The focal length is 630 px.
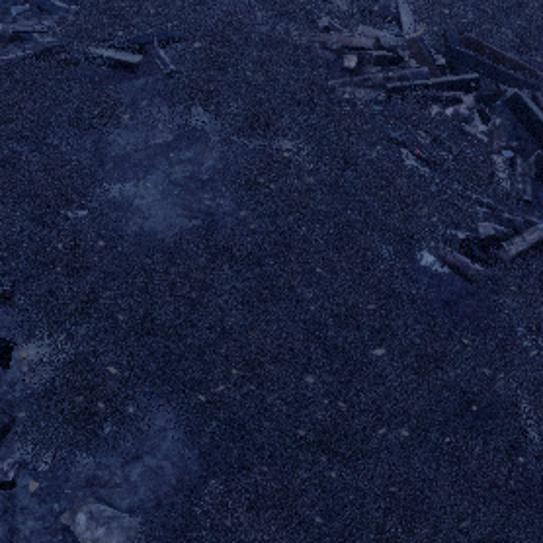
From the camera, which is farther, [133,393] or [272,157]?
[272,157]

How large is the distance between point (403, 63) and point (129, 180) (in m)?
4.20

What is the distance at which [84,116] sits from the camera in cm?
766

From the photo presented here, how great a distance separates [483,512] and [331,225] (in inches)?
117

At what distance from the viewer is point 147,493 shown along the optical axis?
5.06 meters

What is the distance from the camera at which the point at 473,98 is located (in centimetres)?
815

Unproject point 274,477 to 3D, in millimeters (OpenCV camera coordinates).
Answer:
(55, 1495, 4977)

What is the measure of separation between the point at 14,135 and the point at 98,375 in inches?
126

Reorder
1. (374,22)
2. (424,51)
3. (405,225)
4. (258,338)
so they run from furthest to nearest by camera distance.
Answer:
(374,22), (424,51), (405,225), (258,338)

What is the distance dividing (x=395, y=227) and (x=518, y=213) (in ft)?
5.43

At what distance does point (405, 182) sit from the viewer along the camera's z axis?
6968 mm

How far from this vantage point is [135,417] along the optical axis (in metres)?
5.21

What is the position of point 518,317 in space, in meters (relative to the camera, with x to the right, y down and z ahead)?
(2.44, 0.42, 6.04)

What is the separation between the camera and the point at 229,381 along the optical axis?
530cm

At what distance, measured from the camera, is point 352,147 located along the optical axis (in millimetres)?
7141

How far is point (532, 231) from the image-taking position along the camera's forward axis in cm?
666

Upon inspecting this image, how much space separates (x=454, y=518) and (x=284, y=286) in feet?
7.74

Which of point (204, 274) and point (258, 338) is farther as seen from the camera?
point (204, 274)

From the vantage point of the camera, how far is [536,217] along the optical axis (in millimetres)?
7109

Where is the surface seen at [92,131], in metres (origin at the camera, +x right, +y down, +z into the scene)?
(-2.01, -1.64, 7.21)

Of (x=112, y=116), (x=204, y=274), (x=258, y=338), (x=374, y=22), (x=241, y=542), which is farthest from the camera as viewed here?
(x=374, y=22)

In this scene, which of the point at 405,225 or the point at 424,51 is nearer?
the point at 405,225

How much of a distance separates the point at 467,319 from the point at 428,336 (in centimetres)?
42
